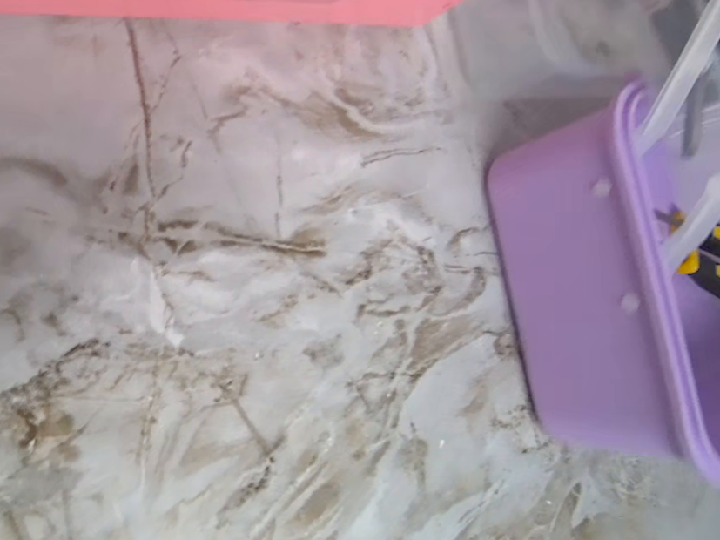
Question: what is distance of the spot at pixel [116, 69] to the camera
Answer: ~20.5 cm

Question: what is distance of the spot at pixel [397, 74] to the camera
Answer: ~30.4 cm

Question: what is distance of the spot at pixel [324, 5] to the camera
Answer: ~24.9 cm

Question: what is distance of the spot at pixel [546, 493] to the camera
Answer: ~33.2 cm

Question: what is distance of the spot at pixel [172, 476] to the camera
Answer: ~20.1 cm

